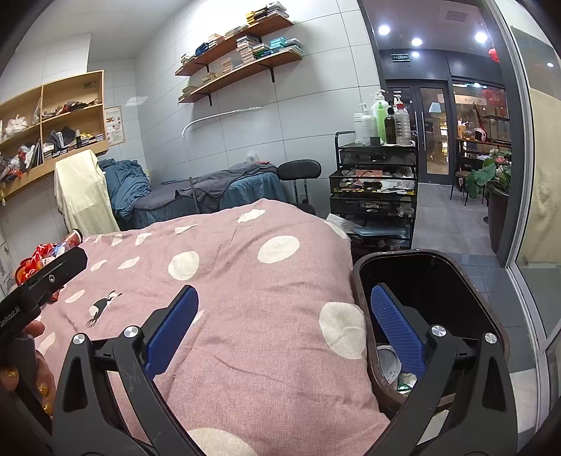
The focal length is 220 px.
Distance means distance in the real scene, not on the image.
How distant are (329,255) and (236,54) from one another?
1.810 m

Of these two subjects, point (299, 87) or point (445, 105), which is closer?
point (299, 87)

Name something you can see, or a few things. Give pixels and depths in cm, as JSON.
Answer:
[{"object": "bin", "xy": [438, 280], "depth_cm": 34.0}]

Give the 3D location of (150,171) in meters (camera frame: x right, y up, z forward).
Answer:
(-1.943, 0.803, 2.621)

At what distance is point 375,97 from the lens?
0.912m

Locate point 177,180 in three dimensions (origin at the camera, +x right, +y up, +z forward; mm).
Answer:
(-1274, 548, 2315)

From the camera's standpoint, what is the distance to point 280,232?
1.291 ft

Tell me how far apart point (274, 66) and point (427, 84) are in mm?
3559

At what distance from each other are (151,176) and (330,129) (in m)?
2.625

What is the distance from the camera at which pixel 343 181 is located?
0.797m

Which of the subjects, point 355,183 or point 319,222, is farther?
point 355,183

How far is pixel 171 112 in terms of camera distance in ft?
6.400

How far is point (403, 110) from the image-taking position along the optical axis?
0.692 metres

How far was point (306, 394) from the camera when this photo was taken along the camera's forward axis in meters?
0.128

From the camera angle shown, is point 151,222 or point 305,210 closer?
point 305,210

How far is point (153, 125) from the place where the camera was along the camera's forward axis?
221.0 cm

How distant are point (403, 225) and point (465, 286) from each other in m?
0.611

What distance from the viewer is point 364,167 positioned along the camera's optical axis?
32.02 inches
